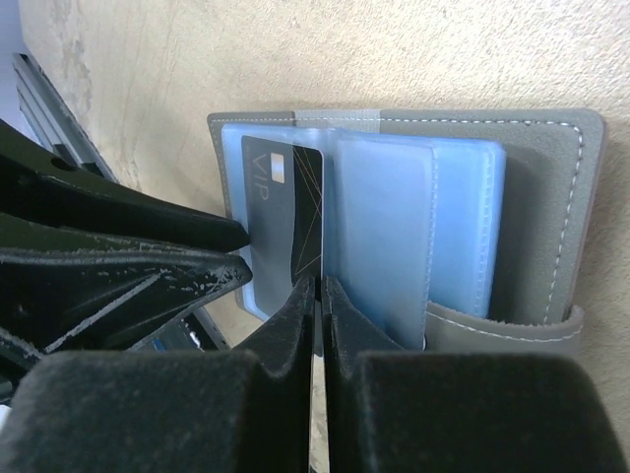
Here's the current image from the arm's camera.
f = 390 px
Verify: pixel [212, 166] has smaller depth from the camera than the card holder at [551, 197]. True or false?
false
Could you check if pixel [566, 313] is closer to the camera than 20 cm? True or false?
true
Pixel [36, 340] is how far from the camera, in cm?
14 cm
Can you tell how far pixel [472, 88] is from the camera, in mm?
103 mm
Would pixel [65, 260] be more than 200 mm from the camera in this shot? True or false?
false
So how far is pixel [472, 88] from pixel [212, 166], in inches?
6 in
